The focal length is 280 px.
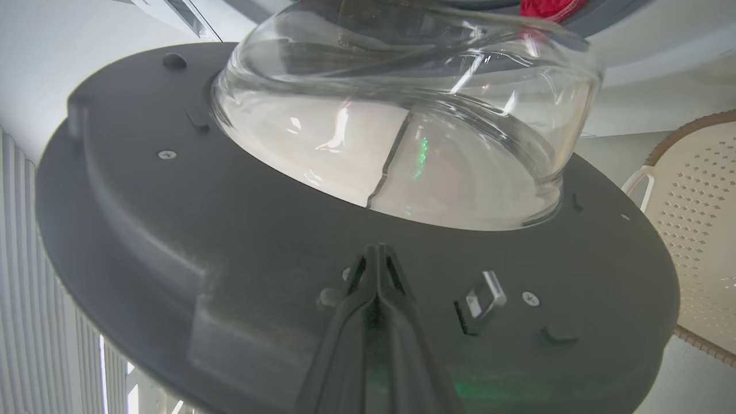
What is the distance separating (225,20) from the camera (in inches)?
11.69

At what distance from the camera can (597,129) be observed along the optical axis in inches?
16.72

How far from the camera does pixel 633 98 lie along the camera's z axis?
30.9 cm

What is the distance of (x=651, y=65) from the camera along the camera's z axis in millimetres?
247

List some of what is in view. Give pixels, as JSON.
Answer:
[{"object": "clothes", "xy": [546, 7]}, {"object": "glass bowl", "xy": [403, 144]}, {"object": "basket", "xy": [690, 230]}]
